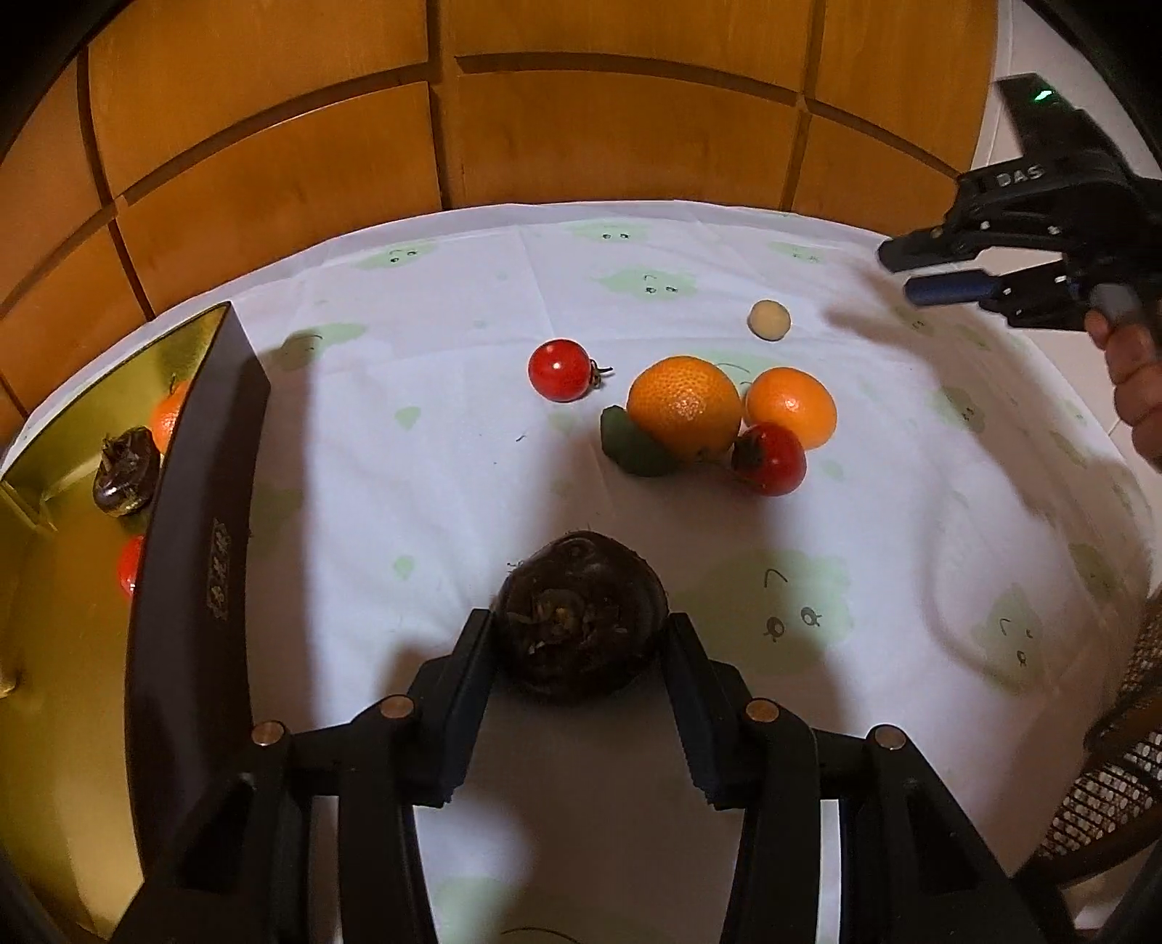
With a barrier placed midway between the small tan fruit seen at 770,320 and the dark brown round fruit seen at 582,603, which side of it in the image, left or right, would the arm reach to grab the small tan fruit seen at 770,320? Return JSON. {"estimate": "right"}
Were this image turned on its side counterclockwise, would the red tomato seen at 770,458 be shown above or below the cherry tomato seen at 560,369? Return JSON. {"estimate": "above"}
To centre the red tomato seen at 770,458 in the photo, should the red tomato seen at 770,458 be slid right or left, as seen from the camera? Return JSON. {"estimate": "left"}
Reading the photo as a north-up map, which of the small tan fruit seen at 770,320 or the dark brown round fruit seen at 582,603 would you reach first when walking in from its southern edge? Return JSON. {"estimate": "the dark brown round fruit"}
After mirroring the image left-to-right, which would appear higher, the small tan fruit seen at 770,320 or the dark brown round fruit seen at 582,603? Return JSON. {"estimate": "the small tan fruit"}
